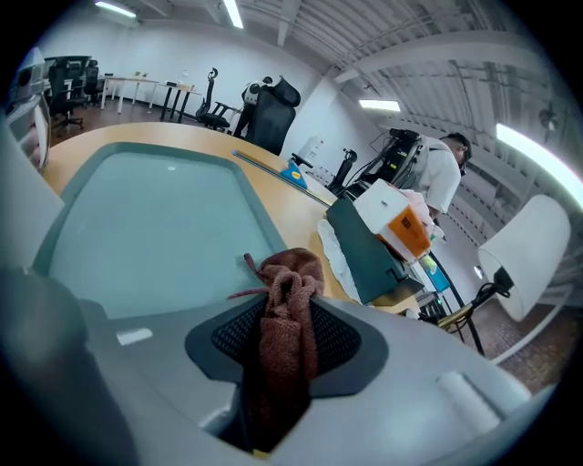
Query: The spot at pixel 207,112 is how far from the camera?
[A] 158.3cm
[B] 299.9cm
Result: A
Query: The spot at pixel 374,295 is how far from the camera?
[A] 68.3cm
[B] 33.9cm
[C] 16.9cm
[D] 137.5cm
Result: C
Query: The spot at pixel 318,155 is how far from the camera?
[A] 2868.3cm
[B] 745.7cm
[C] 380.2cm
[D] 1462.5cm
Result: C
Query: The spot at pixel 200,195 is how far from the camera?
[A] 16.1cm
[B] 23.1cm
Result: A
